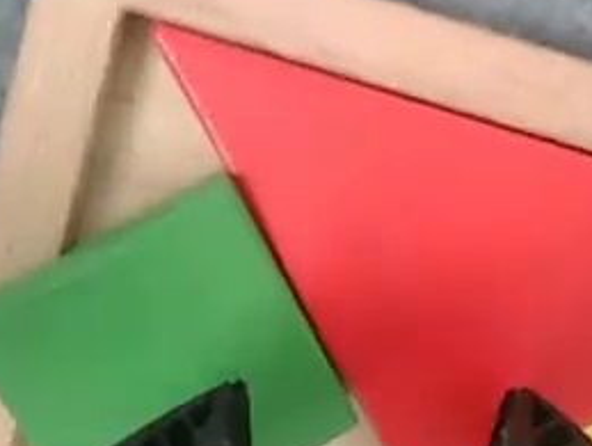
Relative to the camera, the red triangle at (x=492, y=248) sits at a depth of 12.5 centimetres.
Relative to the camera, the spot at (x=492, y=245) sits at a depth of 12.5 centimetres.
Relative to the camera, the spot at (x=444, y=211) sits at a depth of 12.4 centimetres.
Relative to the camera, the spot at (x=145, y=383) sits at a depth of 12.6 centimetres.
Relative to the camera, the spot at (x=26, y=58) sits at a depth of 12.3 centimetres.
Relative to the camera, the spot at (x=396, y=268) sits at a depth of 12.6 centimetres.
